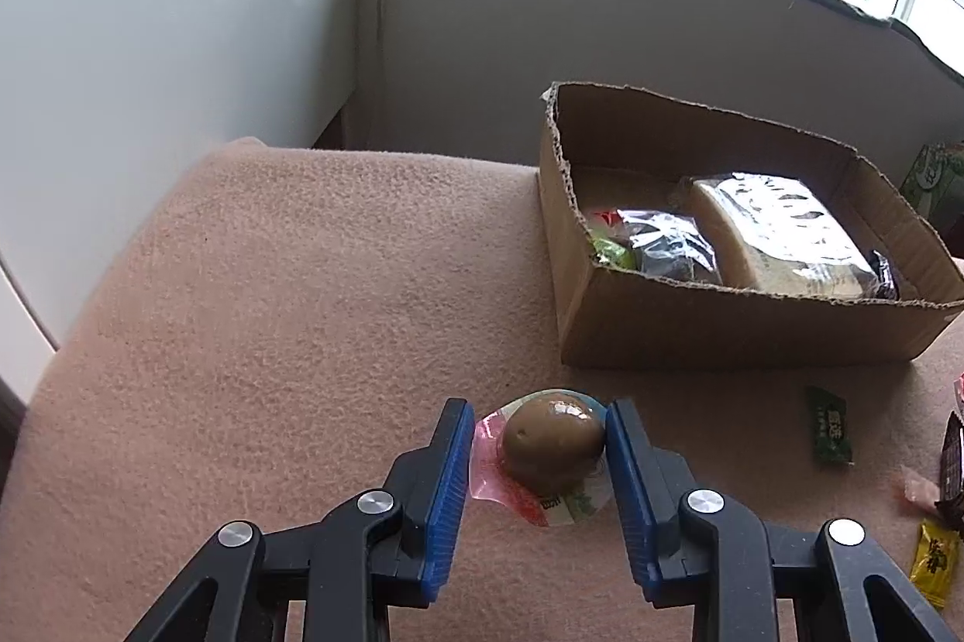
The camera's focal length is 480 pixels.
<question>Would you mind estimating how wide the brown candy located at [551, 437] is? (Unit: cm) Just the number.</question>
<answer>2.5</answer>
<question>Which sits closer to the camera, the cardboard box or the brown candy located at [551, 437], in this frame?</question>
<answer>brown candy</answer>
